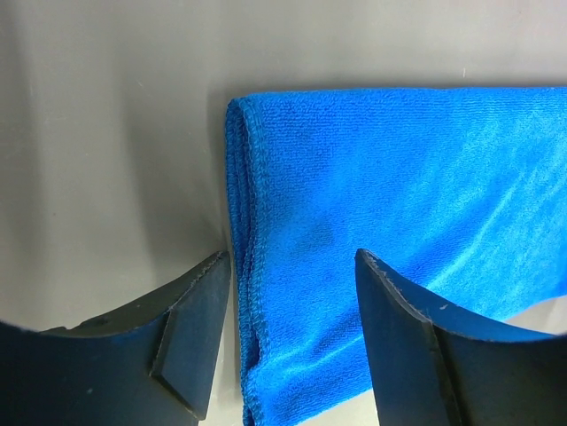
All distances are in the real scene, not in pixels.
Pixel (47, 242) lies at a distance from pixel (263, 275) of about 0.077 m.
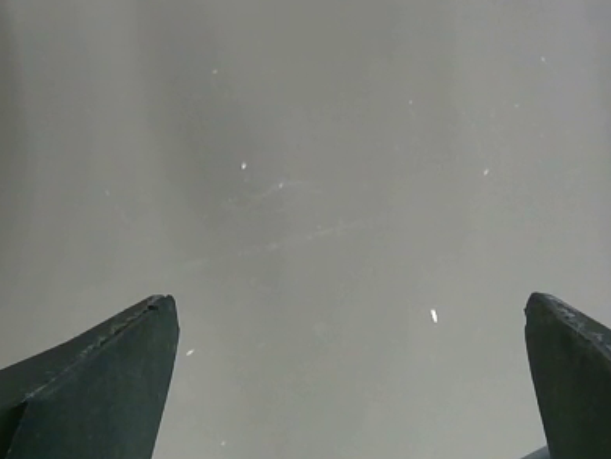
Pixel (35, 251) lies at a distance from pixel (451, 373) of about 0.238 m.
